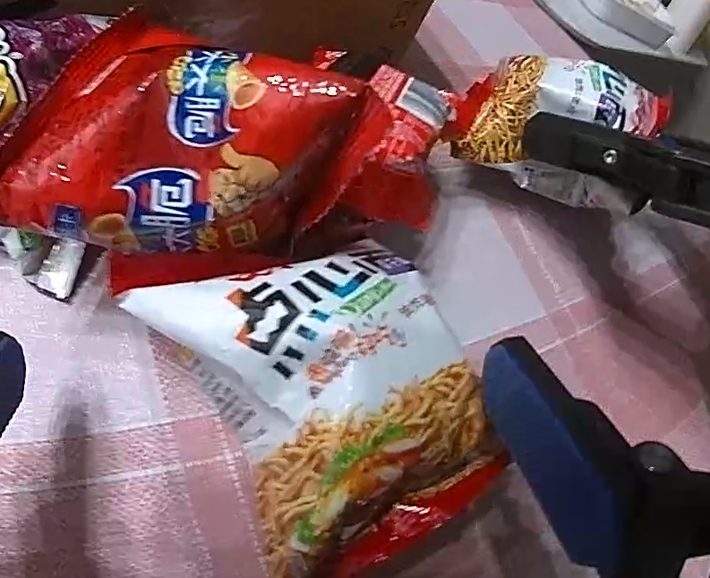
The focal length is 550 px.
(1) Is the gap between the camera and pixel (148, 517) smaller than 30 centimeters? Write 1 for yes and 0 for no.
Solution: 1
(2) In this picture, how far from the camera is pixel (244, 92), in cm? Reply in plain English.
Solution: The distance from the camera to pixel (244, 92) is 12.8 centimeters.
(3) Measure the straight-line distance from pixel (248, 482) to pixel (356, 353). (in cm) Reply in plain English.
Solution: Pixel (356, 353) lies at a distance from pixel (248, 482) of about 6.3 centimeters.
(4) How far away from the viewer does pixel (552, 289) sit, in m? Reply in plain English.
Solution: Looking through the camera, pixel (552, 289) is about 0.245 meters away.
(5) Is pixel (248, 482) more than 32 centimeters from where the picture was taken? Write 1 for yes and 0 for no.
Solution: 0
